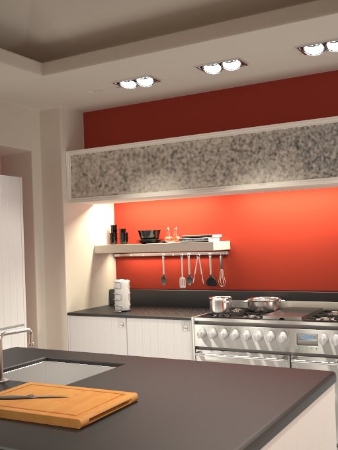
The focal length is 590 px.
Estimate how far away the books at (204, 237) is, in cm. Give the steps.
Edges: (180, 237), (222, 236)
Physical span ~ 40.1 cm
Apparent span = sqrt((222 - 180)**2 + (237 - 236)**2) = 42 px
Distance = focal length * physical span / apparent span = 590 * 40.1 / 42 = 563.3 cm
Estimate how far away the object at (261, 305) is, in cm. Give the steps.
Edges: (243, 300), (285, 300)
Physical span ~ 36.7 cm
Apparent span = 285 - 243 = 42 px
Distance = focal length * physical span / apparent span = 590 * 36.7 / 42 = 515.5 cm
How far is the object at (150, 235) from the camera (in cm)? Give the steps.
Edges: (138, 232), (160, 231)
Physical span ~ 22.2 cm
Apparent span = sqrt((160 - 138)**2 + (232 - 231)**2) = 22 px
Distance = focal length * physical span / apparent span = 590 * 22.2 / 22 = 595.4 cm
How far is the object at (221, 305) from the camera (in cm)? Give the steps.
Edges: (209, 305), (231, 305)
Physical span ~ 18.8 cm
Apparent span = 231 - 209 = 22 px
Distance = focal length * physical span / apparent span = 590 * 18.8 / 22 = 504.2 cm
